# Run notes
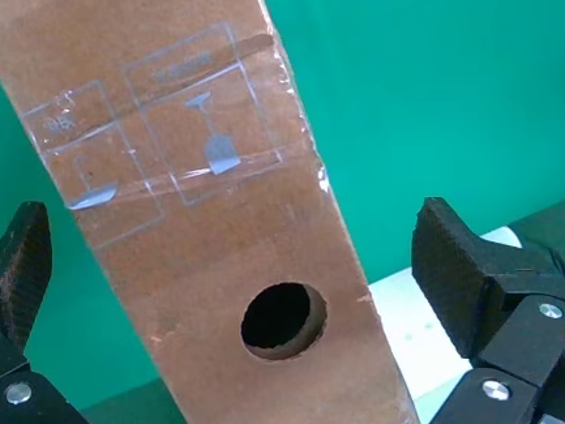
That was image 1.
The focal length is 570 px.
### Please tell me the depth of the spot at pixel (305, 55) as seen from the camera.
The camera is 36.6 cm from the spot at pixel (305, 55).

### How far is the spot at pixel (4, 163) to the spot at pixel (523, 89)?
Estimated: 36.0 cm.

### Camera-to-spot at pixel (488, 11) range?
Estimated at 39.4 cm.

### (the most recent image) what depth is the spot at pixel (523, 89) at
Roughly 42.6 cm from the viewpoint.

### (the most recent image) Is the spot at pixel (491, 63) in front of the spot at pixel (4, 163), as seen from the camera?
No

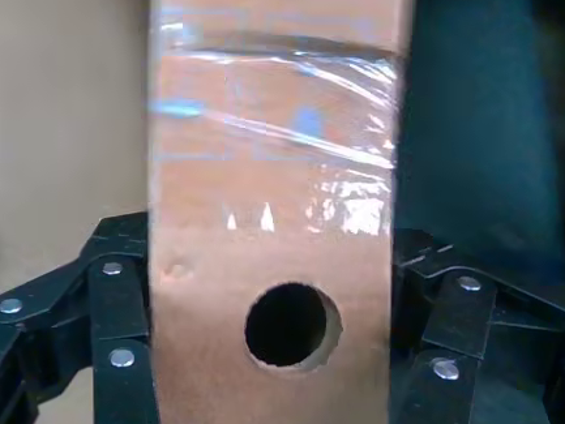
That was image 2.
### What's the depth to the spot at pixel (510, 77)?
35.7 cm from the camera.

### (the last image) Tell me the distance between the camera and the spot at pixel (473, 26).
The spot at pixel (473, 26) sits about 35.2 cm away.

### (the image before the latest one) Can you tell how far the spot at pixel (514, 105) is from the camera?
43.0 cm from the camera.

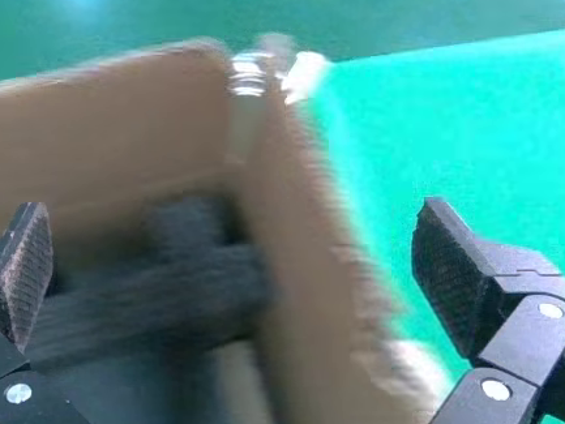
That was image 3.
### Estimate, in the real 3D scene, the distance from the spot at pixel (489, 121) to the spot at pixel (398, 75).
Straight line: 8.2 cm.

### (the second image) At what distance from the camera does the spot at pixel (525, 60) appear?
The depth is 35.7 cm.

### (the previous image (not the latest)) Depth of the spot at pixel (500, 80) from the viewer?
I'd estimate 35.7 cm.

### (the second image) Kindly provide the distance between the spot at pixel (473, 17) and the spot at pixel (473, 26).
Best guess: 0.5 cm.

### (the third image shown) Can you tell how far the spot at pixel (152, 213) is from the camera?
The camera is 36.1 cm from the spot at pixel (152, 213).

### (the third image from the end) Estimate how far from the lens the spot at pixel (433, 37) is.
39.0 cm or so.

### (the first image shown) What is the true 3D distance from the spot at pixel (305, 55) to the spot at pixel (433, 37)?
Around 8.9 cm, point to point.

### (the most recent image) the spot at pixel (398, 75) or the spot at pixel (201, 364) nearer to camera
The spot at pixel (201, 364) is nearer.

